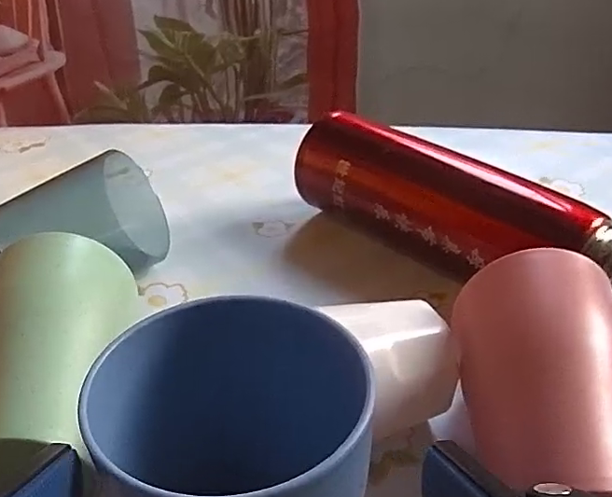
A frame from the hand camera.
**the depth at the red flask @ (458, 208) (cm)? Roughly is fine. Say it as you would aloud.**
Thirty-five centimetres

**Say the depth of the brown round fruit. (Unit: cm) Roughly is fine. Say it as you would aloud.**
Not in the image

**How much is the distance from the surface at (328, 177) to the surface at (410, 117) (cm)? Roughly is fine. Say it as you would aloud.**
One hundred seventeen centimetres

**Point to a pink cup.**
(551, 376)

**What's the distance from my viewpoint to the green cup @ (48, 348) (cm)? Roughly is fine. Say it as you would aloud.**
Twenty-five centimetres

